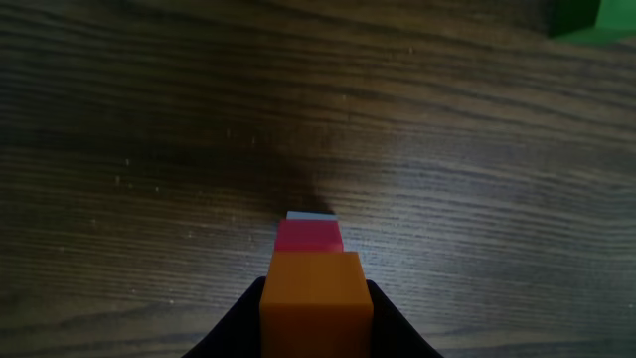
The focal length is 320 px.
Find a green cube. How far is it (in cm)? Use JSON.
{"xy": [590, 21], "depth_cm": 13.3}
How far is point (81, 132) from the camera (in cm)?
16.0
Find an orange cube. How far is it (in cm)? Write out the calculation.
Pixel: (316, 306)
Edges: (260, 304), (372, 304)
Apparent span = 372 - 260 = 112 px
True span ≈ 2.6 cm
Distance = focal length · true span / apparent span = 320 · 2.6 / 112 = 7.4 cm
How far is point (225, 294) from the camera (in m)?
0.179
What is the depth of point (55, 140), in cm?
16.1
